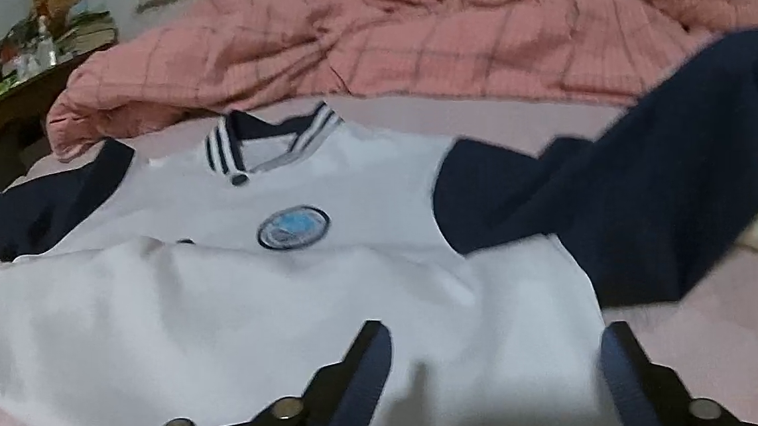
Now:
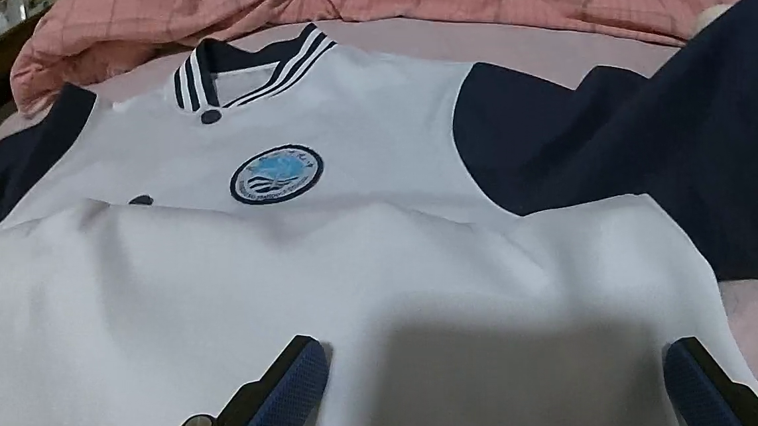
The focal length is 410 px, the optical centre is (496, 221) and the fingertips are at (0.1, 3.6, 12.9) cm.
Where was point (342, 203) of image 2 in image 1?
[341, 248]
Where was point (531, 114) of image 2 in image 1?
[498, 179]
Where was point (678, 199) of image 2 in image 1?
[600, 238]
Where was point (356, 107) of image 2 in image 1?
[358, 175]
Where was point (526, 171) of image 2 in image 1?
[482, 224]
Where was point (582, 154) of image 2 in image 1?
[526, 207]
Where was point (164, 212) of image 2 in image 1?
[207, 250]
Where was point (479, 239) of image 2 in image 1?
[431, 274]
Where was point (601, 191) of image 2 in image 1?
[525, 233]
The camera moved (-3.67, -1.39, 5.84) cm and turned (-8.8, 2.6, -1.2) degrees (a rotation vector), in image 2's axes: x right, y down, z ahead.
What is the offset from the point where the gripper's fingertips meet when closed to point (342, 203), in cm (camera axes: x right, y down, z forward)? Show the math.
In image 1: (341, 248)
Lens distortion: too large to triangulate
Estimated depth ≈ 19.6 cm
Right of the camera ≈ -7.8 cm
Down from the camera ≈ -0.9 cm
Offset = (right, down, depth) − fingertips = (-7.8, -0.9, 19.6) − (0.1, 3.6, 12.9) = (-7.9, -4.5, 6.7) cm
Is that point where the fingertips would close? no
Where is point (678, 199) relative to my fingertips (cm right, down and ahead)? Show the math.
In image 1: (600, 238)
Lens distortion: too large to triangulate
Estimated depth ≈ 19.3 cm
Right of the camera ≈ 9.3 cm
Down from the camera ≈ -1.2 cm
Offset = (right, down, depth) − fingertips = (9.3, -1.2, 19.3) − (0.1, 3.6, 12.9) = (9.2, -4.8, 6.4) cm
Is that point where the fingertips would close? no
